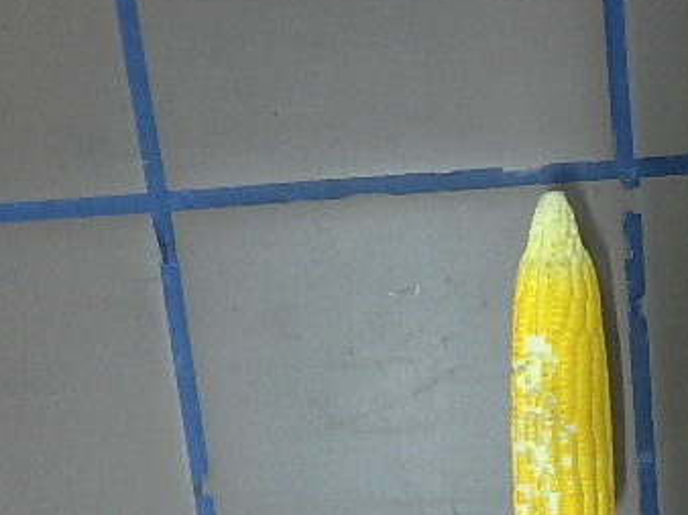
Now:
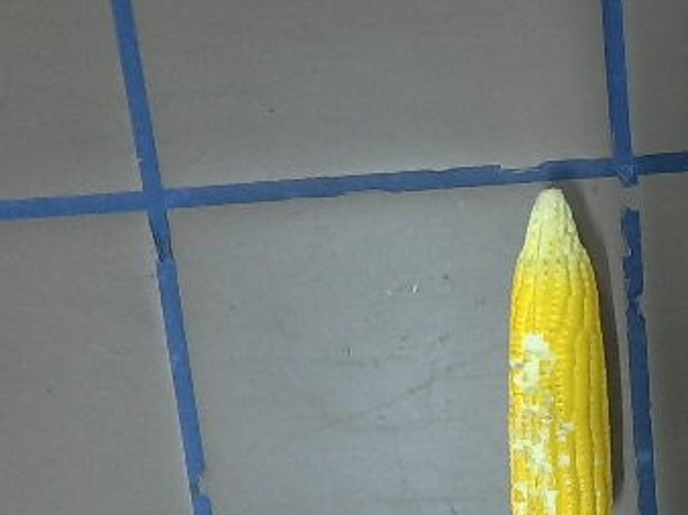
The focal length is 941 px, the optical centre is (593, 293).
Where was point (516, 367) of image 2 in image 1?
[518, 369]
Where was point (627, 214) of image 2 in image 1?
[629, 217]
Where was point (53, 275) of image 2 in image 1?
[58, 277]
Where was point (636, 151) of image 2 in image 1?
[638, 154]
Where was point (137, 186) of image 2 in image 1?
[141, 188]
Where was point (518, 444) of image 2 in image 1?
[520, 446]
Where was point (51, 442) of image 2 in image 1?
[55, 444]
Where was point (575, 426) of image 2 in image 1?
[577, 428]
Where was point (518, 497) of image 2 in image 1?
[520, 499]
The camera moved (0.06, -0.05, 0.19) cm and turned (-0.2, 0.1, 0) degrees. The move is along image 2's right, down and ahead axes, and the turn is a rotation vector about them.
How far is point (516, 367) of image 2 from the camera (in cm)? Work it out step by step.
Match in image 1: (518, 369)
Lens distortion: small
With the camera's turn undone = (518, 369) rotated by (0.2, -0.1, 0) degrees = (516, 366)
Shift in y = 366 - 367 = -1 px, too small to triangulate
Depth by eye ≈ 46.7 cm
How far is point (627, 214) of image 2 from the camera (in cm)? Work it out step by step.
Match in image 1: (629, 217)
Lens distortion: small
With the camera's turn undone = (629, 217) rotated by (0.2, -0.1, 0) degrees = (627, 214)
Shift in x = 627 - 627 = 0 px, too small to triangulate
Depth by eye ≈ 48.6 cm
